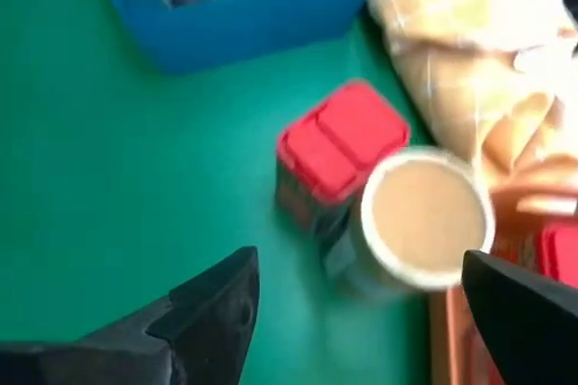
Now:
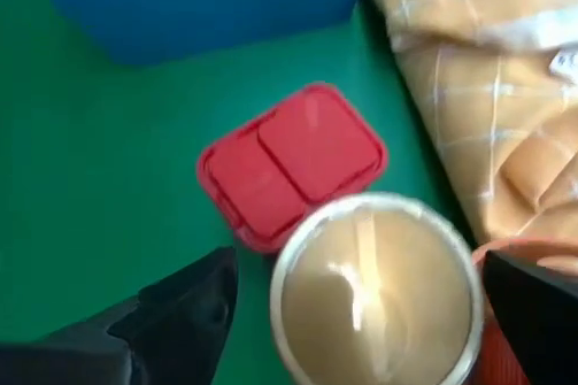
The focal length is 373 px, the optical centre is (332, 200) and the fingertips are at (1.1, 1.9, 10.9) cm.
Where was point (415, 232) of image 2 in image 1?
[445, 177]
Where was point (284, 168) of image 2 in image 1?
[340, 143]
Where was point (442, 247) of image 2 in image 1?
[465, 186]
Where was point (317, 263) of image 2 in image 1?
[383, 199]
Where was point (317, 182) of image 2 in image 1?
[365, 151]
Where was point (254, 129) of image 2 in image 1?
[314, 116]
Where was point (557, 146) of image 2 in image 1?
[523, 123]
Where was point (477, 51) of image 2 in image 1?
[457, 53]
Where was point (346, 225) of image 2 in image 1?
[400, 175]
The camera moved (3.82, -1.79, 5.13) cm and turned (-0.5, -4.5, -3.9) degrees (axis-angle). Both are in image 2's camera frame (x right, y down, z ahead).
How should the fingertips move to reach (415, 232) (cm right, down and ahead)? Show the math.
In image 1: (445, 177)
Lens distortion: small
Without the rotation = (445, 177) rotated by (0.5, 4.5, 3.9) degrees = (479, 182)
Parallax in x = 479 − 415 = 64 px
Pixels from centre = 479 − 332 = 147 px
Depth = (focal length × move right − pixels from centre × move ahead) ÷ parallax = (373 × 3.82 − 147 × 5.13) ÷ 64 = (1424.86 − 754.11) ÷ 64 = 670.75 ÷ 64 = 10.5 cm
Right of the camera = (x − centre x) × depth ÷ focal length = (415 − 332) × 10.5 ÷ 373 = 2.3 cm
Down from the camera = (y − centre y) × depth ÷ focal length = (232 − 200) × 10.5 ÷ 373 = 0.9 cm
Offset = (right, down, depth) − fingertips = (2.3, 0.9, 10.5) − (1.1, 1.9, 10.9) = (1.2, -1.0, -0.4) cm
Is that point where the fingertips would close? maybe
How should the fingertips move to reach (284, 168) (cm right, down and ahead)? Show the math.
In image 1: (340, 143)
Lens distortion: small
Without the rotation = (340, 143) rotated by (0.5, 4.5, 3.9) degrees = (373, 141)
Parallax in x = 373 − 284 = 89 px
Pixels from centre = 373 − 332 = 41 px
Depth = (focal length × move right − pixels from centre × move ahead) ÷ parallax = (373 × 3.82 − 41 × 5.13) ÷ 89 = (1424.86 − 210.33) ÷ 89 = 1214.53 ÷ 89 = 13.6 cm
Right of the camera = (x − centre x) × depth ÷ focal length = (284 − 332) × 13.6 ÷ 373 = -1.8 cm
Down from the camera = (y − centre y) × depth ÷ focal length = (168 − 200) × 13.6 ÷ 373 = -1.2 cm
Offset = (right, down, depth) − fingertips = (-1.8, -1.2, 13.6) − (1.1, 1.9, 10.9) = (-2.9, -3.1, 2.7) cm
Is that point where the fingertips would close? no
